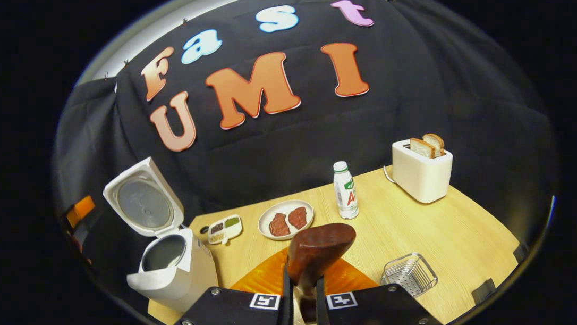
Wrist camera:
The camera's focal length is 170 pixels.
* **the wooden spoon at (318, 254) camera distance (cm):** 6.5
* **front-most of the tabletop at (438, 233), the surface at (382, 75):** tabletop at (438, 233)
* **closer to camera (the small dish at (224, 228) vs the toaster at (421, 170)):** toaster
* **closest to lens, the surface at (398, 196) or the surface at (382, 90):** surface at (398, 196)
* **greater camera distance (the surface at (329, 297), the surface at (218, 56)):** surface at (218, 56)
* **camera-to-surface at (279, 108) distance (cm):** 67.3
